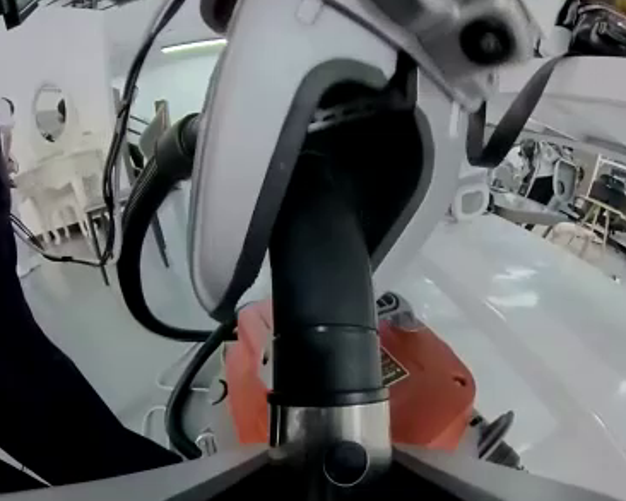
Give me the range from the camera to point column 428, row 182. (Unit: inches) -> About 4.0 inches
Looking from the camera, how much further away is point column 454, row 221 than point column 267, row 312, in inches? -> About 21.7 inches
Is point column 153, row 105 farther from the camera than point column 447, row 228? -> Yes
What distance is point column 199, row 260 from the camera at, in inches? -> About 2.8 inches
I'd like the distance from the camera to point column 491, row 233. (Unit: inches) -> About 30.1 inches
